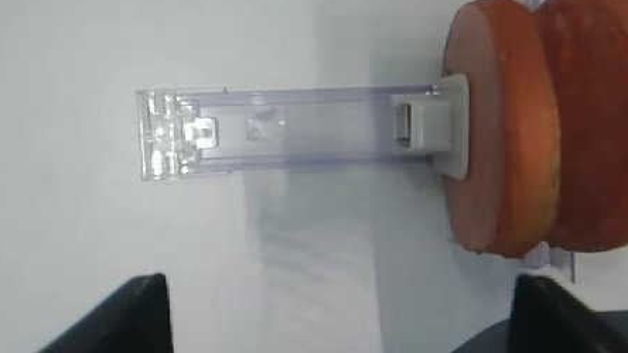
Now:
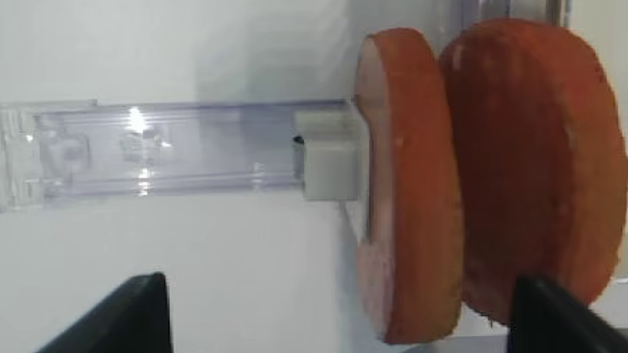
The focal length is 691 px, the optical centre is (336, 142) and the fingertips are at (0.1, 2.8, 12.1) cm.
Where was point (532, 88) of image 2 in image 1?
[602, 25]
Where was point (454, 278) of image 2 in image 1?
[554, 168]
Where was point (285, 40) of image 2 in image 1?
[381, 36]
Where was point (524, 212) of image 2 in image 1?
[602, 133]
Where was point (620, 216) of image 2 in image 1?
out of view
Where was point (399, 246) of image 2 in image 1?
[507, 140]
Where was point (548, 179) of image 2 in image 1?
[623, 94]
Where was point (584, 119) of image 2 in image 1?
out of view
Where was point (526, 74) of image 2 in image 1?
[595, 18]
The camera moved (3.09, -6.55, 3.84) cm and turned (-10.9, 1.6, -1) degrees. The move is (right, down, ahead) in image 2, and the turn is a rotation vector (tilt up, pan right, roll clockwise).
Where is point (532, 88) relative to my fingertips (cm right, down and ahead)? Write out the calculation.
In image 1: (602, 25)
Lens distortion: small
With the camera's turn undone = (602, 25) rotated by (10.9, -1.6, 1) degrees = (596, -110)
Parallax in y = -110 − 88 = -198 px
Pixels from centre = -110 − 142 = -252 px
Depth = (focal length × move down − pixels from centre × move ahead) ÷ parallax = (691 × (-6.55) − (-252) × 3.84) ÷ (-198) = (-4526.05 − (-967.68)) ÷ (-198) = -3558.37 ÷ (-198) = 18.0 cm
Right of the camera = (x − centre x) × depth ÷ focal length = (532 − 336) × 18.0 ÷ 691 = 5.1 cm
Down from the camera = (y − centre y) × depth ÷ focal length = (88 − 142) × 18.0 ÷ 691 = -1.4 cm
From the fingertips = (right, down, depth) − fingertips = (5.1, -1.4, 18.0) − (0.1, 2.8, 12.1) = (5.0, -4.2, 5.9) cm
Between the fingers? no
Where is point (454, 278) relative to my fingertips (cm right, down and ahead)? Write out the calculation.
In image 1: (554, 168)
Lens distortion: small
With the camera's turn undone = (554, 168) rotated by (10.9, -1.6, 1) degrees = (536, 40)
Parallax in y = 40 − 278 = -238 px
Pixels from centre = 40 − 142 = -102 px
Depth = (focal length × move down − pixels from centre × move ahead) ÷ parallax = (691 × (-6.55) − (-102) × 3.84) ÷ (-238) = (-4526.05 − (-391.68)) ÷ (-238) = -4134.37 ÷ (-238) = 17.4 cm
Right of the camera = (x − centre x) × depth ÷ focal length = (454 − 336) × 17.4 ÷ 691 = 3.0 cm
Down from the camera = (y − centre y) × depth ÷ focal length = (278 − 142) × 17.4 ÷ 691 = 3.4 cm
From the fingertips = (right, down, depth) − fingertips = (3.0, 3.4, 17.4) − (0.1, 2.8, 12.1) = (2.9, 0.6, 5.3) cm
Between the fingers? no
